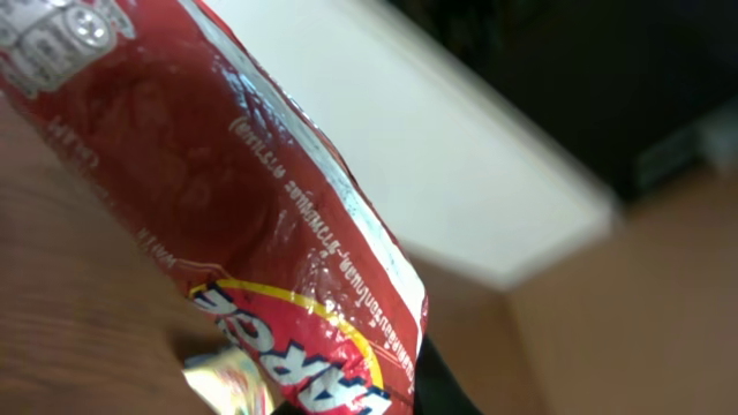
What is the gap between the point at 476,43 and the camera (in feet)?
2.012

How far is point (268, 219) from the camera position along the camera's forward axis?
0.199ft

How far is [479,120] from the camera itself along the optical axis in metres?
0.638

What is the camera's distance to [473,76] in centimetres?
62.3

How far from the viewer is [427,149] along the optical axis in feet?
2.182

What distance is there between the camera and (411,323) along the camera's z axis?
0.070m

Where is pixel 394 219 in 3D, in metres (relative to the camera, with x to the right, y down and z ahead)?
(0.050, 0.024, 0.811)

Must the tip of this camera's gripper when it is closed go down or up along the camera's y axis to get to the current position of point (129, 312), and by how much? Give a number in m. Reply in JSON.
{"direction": "down", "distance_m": 0.089}

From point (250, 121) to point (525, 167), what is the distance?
2.524ft

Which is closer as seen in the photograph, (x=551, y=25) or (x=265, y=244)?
(x=265, y=244)

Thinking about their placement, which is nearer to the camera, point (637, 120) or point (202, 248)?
point (202, 248)

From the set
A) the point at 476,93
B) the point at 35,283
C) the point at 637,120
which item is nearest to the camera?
the point at 35,283

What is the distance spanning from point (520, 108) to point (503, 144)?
10.6cm

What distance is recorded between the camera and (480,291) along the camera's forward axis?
1.016 meters

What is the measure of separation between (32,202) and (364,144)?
44.6 cm

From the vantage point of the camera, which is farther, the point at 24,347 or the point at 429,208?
the point at 429,208

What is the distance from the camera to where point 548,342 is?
998mm

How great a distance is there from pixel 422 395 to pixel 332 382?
0.049 feet

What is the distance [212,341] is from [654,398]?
93.1 centimetres

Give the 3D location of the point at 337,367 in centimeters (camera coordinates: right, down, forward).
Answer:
(-0.6, 2.6, 6.2)

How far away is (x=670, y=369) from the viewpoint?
81.2cm

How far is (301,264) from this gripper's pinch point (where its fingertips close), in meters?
0.043

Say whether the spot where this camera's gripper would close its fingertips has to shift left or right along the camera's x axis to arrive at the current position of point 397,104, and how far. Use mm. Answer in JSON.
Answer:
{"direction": "right", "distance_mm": 41}

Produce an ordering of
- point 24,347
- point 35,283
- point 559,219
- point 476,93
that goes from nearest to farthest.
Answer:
point 24,347
point 35,283
point 476,93
point 559,219

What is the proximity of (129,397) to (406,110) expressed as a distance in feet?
1.688

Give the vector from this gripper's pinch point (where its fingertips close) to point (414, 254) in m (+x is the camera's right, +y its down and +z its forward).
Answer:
(0.104, 0.077, 0.807)

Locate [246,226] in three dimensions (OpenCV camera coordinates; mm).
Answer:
(-20, 3, 60)
